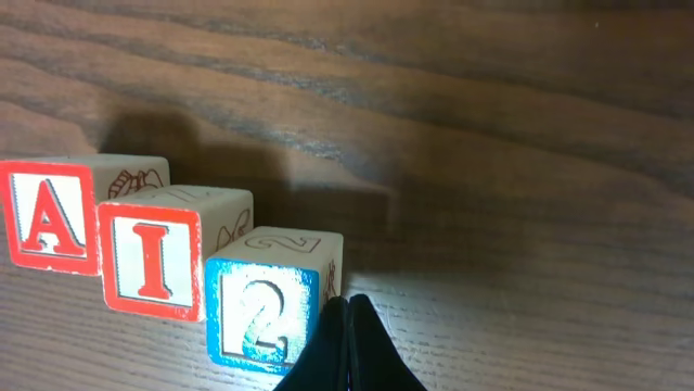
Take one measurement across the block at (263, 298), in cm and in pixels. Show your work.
True size ≈ 2.9 cm
Edge pixels: (206, 295), (323, 303)
Size in the image = √((323 − 206)² + (303 − 295)²) = 117 px
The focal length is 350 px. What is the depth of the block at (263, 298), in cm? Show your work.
Distance from the camera = focal length × true size / size in the image = 350 × 2.9 / 117 = 8.7 cm
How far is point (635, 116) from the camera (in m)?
0.09
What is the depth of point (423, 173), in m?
0.10
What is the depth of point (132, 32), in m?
0.11
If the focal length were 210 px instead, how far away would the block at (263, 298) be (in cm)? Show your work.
Distance from the camera = focal length × true size / size in the image = 210 × 2.9 / 117 = 5.2 cm
